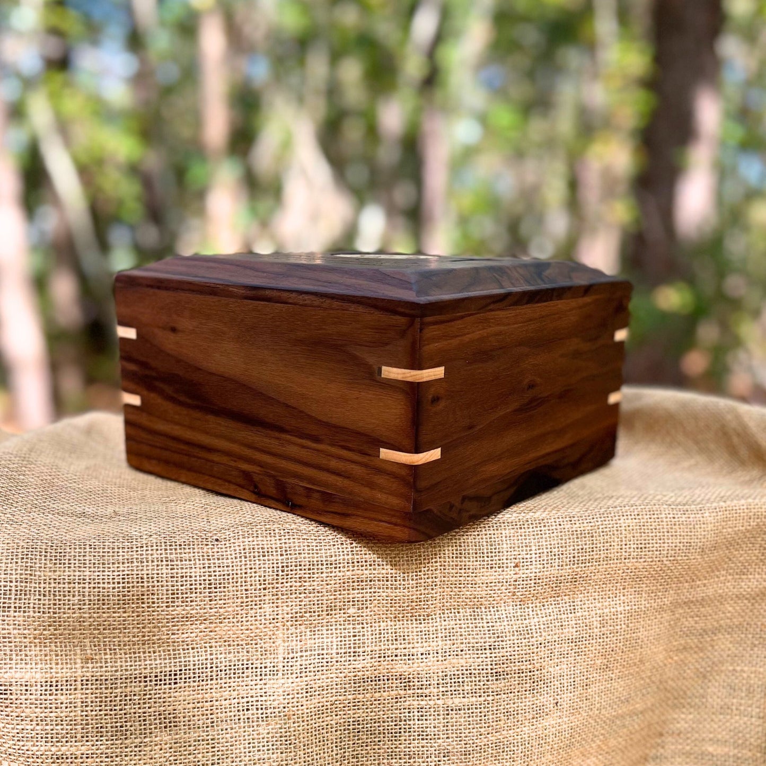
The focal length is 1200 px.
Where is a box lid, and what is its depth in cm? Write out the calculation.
Location: (390, 275)
Endpoints: (118, 279), (627, 282)
Apparent size = sqrt((627 - 118)^2 + (282 - 279)^2) = 509 px
Real size ≈ 21.0 cm
Depth = focal length * real size / apparent size = 1200 * 21.0 / 509 = 49.5 cm
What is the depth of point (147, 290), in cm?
53.4
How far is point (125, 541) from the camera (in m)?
0.47
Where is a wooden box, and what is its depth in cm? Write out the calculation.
Location: (371, 380)
Endpoints: (122, 376), (621, 384)
Apparent size = sqrt((621 - 122)^2 + (384 - 376)^2) = 499 px
Real size ≈ 20.5 cm
Depth = focal length * real size / apparent size = 1200 * 20.5 / 499 = 49.3 cm
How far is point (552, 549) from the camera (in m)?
0.50
